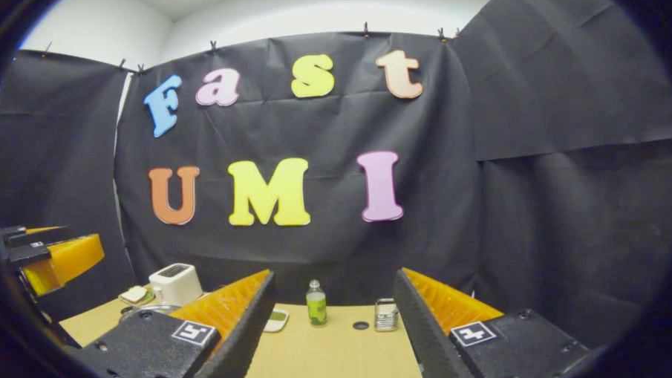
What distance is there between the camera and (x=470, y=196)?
893 millimetres

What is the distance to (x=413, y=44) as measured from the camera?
93.3 cm

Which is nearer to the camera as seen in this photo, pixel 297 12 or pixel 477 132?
pixel 477 132

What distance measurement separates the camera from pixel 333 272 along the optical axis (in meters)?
0.915

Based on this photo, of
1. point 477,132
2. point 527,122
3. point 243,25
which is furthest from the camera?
point 243,25

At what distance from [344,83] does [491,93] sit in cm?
63.9

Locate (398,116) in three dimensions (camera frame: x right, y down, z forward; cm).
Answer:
(26.4, -34.3, 93.0)

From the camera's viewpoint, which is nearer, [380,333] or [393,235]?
[380,333]

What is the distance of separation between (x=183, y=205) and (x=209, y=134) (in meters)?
0.382

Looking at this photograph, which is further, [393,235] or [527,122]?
[393,235]

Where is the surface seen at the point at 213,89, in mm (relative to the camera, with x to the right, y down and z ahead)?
(-595, -542, 941)

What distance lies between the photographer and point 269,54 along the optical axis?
3.214ft

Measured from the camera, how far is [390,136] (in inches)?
36.45

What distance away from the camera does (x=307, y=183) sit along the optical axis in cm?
94.2

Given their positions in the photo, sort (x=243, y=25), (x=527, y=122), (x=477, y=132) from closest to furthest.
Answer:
(x=527, y=122), (x=477, y=132), (x=243, y=25)

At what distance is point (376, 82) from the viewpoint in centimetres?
93.9

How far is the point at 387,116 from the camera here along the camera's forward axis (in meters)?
0.934

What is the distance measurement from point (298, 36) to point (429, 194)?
110.1 centimetres

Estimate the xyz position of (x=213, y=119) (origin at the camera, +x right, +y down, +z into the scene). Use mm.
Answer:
(-569, -359, 949)

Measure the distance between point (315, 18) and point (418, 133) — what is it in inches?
38.11

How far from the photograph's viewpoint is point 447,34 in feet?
3.059

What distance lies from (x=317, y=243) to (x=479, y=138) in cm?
84.4

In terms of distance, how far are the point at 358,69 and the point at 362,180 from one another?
58.8 cm
